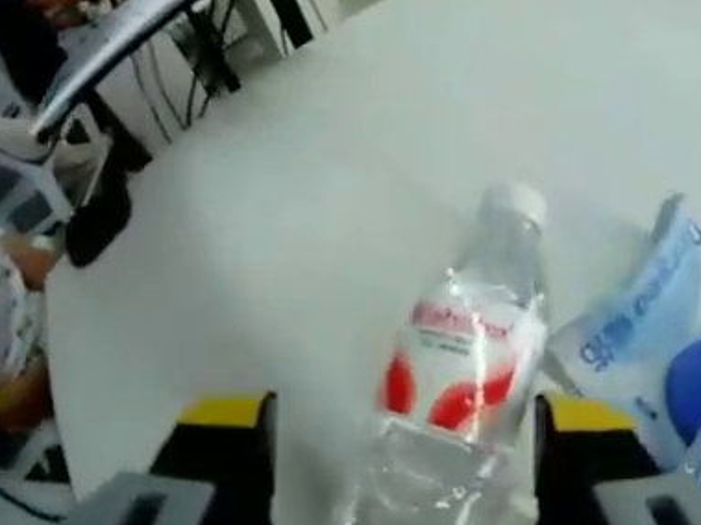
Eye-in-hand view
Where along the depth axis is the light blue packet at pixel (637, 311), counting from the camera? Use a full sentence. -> From where the picture was taken, the light blue packet at pixel (637, 311) is about 134 millimetres away.
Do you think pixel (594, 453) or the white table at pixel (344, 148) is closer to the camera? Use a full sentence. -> For pixel (594, 453) versus the white table at pixel (344, 148), closer to the camera is pixel (594, 453).
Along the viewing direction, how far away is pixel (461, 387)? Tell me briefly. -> In camera coordinates, pixel (461, 387) has a depth of 116 millimetres.
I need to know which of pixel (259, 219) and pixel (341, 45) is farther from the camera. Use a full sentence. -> When pixel (259, 219) and pixel (341, 45) are compared by camera distance, the farther is pixel (341, 45).
